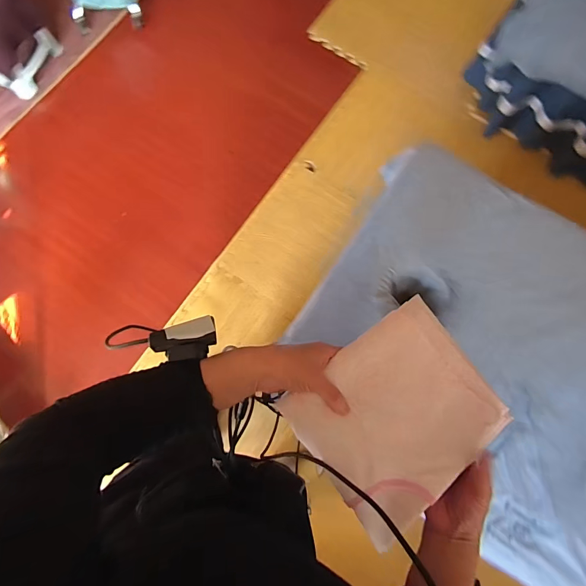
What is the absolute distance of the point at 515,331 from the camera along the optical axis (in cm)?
75.8

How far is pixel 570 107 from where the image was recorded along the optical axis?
1.27 m

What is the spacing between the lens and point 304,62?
153.2 centimetres

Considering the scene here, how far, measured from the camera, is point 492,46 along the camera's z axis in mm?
1305

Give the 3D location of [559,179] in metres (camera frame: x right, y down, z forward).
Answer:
(1.085, -0.463, 1.488)

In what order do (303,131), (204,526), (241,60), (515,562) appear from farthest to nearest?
(303,131) > (241,60) > (515,562) > (204,526)

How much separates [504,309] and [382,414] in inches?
19.37

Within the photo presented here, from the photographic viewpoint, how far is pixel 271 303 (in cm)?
141.2

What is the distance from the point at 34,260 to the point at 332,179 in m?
1.22

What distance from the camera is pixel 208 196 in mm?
1432

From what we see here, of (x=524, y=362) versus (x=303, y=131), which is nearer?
(x=524, y=362)

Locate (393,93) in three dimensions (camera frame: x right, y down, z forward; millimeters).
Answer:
(425, -843, 1541)

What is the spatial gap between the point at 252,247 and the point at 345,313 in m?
0.75

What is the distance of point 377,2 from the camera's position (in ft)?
5.07

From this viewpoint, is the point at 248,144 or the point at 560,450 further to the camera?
the point at 248,144

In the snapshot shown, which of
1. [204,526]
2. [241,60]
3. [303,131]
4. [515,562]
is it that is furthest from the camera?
[303,131]

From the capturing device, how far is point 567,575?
0.66 meters

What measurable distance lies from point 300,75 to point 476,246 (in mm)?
1121

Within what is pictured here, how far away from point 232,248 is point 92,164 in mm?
678

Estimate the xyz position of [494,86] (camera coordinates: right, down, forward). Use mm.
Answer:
(732, -751, 1325)

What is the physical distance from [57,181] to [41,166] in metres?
0.09

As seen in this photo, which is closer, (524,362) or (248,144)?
(524,362)

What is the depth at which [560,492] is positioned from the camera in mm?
695
